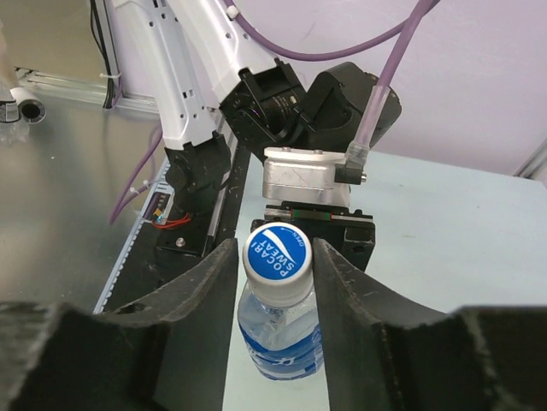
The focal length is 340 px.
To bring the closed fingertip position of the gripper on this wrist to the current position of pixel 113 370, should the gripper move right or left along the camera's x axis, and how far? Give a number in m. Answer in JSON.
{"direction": "left", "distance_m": 0.020}

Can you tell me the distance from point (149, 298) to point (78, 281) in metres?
0.455

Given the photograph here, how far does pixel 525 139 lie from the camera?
2.588ft

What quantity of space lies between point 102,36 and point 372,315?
77.9cm

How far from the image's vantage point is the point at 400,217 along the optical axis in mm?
645

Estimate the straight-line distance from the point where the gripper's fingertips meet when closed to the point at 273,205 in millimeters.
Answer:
108

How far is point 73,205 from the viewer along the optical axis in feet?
1.788

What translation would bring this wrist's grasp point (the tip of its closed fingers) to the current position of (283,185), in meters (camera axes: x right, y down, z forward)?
(0.005, -0.030, 0.048)

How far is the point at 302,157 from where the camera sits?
20.0 cm

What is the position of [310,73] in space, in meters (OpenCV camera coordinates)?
(0.072, -0.288, 0.716)

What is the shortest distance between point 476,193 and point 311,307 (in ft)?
2.330

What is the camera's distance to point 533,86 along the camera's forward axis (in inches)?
27.38

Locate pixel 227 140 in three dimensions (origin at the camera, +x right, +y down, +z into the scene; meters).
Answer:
(-0.106, -0.142, 0.716)

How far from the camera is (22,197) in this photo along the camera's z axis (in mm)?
539

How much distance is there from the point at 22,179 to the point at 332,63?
24.41 inches

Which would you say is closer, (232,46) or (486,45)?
(232,46)

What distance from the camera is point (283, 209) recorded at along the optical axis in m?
0.251

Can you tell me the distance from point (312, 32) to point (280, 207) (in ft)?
1.758

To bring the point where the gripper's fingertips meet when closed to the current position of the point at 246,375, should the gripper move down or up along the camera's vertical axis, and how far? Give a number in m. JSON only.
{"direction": "down", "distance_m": 0.193}

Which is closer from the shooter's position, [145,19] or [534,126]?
[145,19]

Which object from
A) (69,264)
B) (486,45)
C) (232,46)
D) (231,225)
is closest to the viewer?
(232,46)

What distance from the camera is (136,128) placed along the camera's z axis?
704mm

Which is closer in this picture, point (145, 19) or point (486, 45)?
point (145, 19)

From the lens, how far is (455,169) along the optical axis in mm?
781

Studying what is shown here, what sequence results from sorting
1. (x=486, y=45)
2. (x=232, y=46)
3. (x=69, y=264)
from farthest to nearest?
(x=486, y=45), (x=69, y=264), (x=232, y=46)

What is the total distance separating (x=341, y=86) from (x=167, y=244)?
37.2cm

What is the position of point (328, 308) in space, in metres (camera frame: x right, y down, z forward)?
(0.015, 0.031, 0.101)
